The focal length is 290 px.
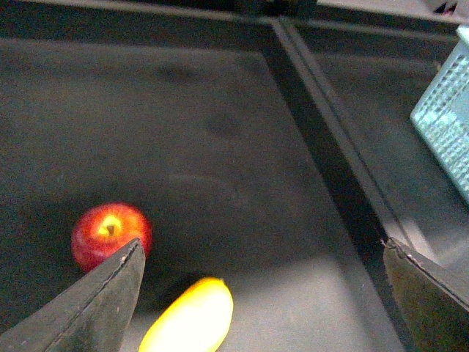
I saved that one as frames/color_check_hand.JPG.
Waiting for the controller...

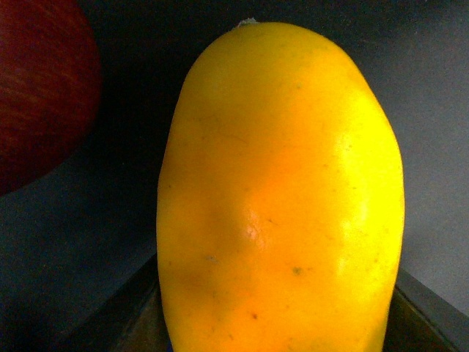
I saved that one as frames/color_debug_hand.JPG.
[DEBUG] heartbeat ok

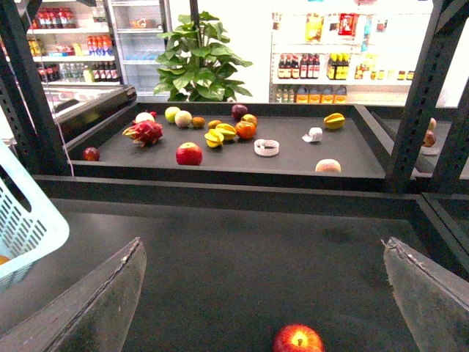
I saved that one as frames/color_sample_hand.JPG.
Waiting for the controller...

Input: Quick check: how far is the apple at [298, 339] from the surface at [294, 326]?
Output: The direct distance between the apple at [298, 339] and the surface at [294, 326] works out to 1.0 inches.
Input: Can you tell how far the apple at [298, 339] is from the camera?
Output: The apple at [298, 339] appears at a camera distance of 17.0 inches.
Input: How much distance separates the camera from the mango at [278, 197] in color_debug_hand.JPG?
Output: From where the picture was taken, the mango at [278, 197] in color_debug_hand.JPG is about 2.4 inches away.
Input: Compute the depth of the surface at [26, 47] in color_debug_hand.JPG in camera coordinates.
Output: The surface at [26, 47] in color_debug_hand.JPG appears at a camera distance of 2.4 inches.
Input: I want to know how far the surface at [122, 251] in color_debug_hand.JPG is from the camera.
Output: The depth at the surface at [122, 251] in color_debug_hand.JPG is 4.6 inches.
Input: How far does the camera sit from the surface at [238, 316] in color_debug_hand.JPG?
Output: Judging by eye, the surface at [238, 316] in color_debug_hand.JPG is 2.4 inches from the camera.
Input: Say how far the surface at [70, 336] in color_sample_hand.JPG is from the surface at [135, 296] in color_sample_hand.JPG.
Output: The surface at [70, 336] in color_sample_hand.JPG and the surface at [135, 296] in color_sample_hand.JPG sit about 1.1 inches from each other.
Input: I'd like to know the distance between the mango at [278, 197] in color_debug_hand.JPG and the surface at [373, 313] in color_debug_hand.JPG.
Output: The Euclidean distance from the mango at [278, 197] in color_debug_hand.JPG to the surface at [373, 313] in color_debug_hand.JPG measures 1.4 inches.
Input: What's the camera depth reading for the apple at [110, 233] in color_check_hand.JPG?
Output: The apple at [110, 233] in color_check_hand.JPG sits 10.9 inches from the camera.
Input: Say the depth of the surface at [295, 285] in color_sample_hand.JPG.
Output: The range from the camera to the surface at [295, 285] in color_sample_hand.JPG is 23.6 inches.
